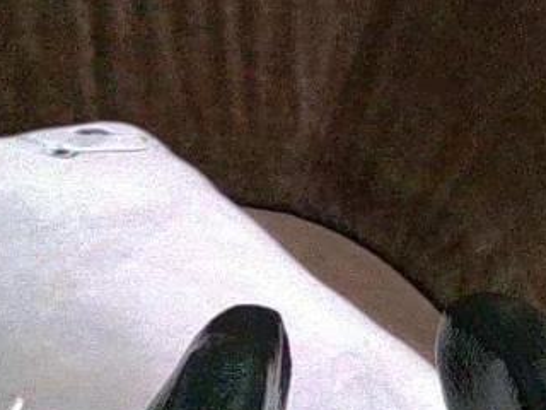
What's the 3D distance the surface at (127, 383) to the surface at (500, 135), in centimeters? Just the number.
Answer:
32
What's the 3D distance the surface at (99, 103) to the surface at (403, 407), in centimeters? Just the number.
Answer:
38
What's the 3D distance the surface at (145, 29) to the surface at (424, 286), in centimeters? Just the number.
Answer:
30
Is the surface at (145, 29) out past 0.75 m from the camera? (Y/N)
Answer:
N
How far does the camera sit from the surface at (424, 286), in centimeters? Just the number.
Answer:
57
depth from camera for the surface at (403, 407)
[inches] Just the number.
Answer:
11
